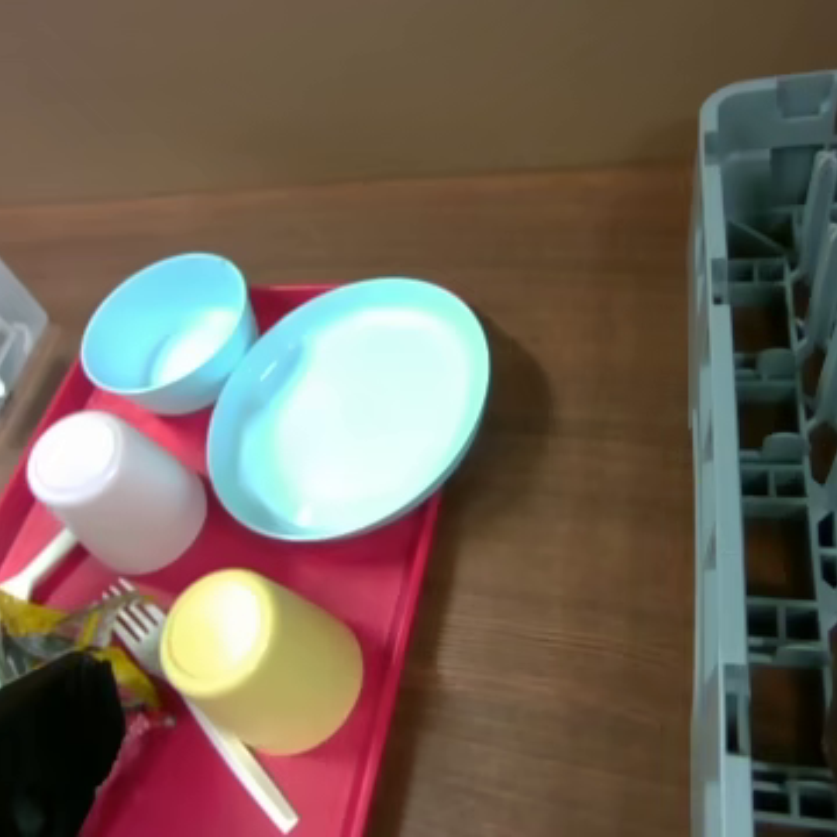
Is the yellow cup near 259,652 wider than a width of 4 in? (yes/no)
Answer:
No.
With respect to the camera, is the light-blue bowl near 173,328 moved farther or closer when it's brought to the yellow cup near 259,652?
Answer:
Closer.
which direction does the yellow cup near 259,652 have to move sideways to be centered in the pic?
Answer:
Right.
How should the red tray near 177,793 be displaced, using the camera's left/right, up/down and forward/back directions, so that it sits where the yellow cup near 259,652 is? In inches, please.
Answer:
Right 2.2 in, up 3.5 in, back 2.3 in.
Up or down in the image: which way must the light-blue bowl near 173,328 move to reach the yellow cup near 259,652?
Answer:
Down.
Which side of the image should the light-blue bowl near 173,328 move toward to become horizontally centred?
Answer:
Right.
